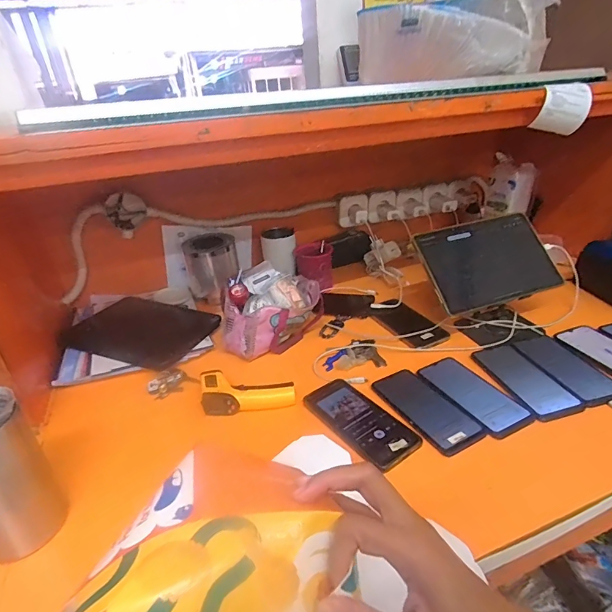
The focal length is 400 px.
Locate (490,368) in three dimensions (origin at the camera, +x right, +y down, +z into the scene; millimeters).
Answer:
(294, 99, 640)

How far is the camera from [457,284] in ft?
2.85

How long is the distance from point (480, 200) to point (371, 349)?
2.010 ft

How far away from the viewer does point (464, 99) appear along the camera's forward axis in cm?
58.3

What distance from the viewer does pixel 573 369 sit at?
61.4 cm

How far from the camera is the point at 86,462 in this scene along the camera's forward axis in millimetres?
537

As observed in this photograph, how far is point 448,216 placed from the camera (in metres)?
1.02

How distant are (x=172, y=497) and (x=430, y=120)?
583 mm

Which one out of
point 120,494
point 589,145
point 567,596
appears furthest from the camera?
point 589,145

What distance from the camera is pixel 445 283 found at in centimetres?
88.1

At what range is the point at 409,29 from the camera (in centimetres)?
67.6

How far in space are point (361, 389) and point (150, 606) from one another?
18.71 inches

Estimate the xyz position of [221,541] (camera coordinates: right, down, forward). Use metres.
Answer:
(-0.042, 0.117, 0.200)

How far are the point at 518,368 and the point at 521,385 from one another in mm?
41

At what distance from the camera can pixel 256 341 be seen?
0.70m

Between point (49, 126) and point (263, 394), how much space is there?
425 millimetres

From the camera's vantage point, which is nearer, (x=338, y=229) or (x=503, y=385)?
(x=503, y=385)

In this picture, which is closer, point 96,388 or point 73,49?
point 96,388

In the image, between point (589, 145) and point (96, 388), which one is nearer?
point (96, 388)

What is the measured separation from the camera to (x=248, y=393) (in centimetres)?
59.7

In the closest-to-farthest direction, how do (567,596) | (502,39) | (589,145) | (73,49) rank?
(502,39) → (567,596) → (589,145) → (73,49)

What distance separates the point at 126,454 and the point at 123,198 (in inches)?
21.05

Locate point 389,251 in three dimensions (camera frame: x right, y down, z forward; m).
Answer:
(0.212, -0.137, 1.018)
